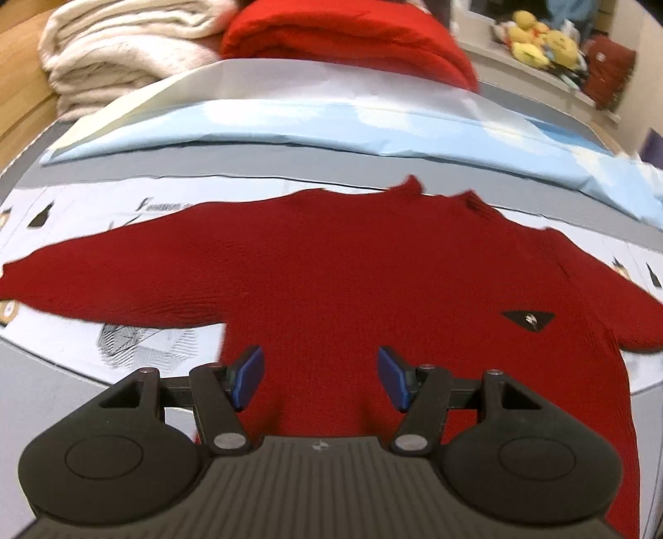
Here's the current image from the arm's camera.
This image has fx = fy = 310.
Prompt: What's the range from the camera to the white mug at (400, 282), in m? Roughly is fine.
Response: not visible

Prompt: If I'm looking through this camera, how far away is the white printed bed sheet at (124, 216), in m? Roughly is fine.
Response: 0.37

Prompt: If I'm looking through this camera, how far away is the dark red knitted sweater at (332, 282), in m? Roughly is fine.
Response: 0.30

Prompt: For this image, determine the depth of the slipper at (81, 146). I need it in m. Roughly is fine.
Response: no slipper in view

